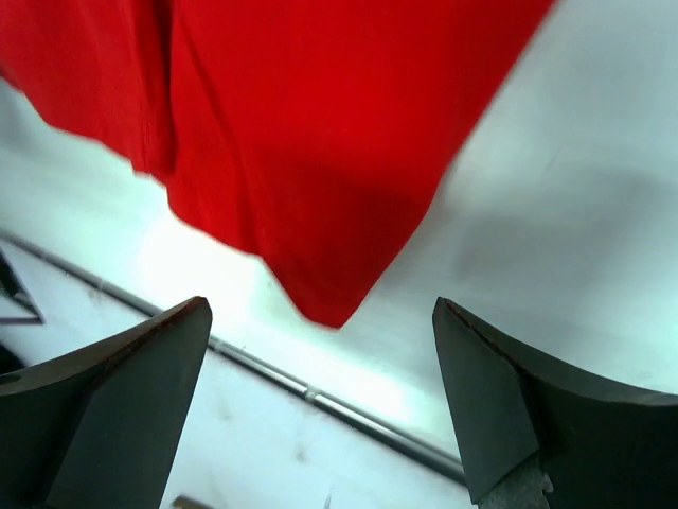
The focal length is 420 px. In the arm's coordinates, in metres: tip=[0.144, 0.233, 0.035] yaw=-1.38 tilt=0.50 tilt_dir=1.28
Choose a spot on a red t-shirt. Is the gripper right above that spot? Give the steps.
Red t-shirt: at (300, 126)
Going straight down, the gripper lands at: (346, 274)
Offset right in the picture ~ -0.017 m
Offset up in the picture ~ 0.056 m
Picture right, in the arm's axes = (cos(yaw), sin(yaw)) = (cos(-1.38), sin(-1.38)) = (0.190, -0.982)
Picture up, in the arm's axes = (-sin(yaw), cos(yaw)) = (0.982, 0.190)
Move = offset right * picture right + offset up * picture up = -0.017 * (0.190, -0.982) + 0.056 * (0.982, 0.190) = (0.052, 0.027) m
New position = tip + move = (0.144, 0.233) + (0.052, 0.027) = (0.196, 0.260) m
Distance to move = sqrt(0.052**2 + 0.027**2) = 0.059 m
Lined up (within 0.02 m)? 0.059 >= 0.02, so no
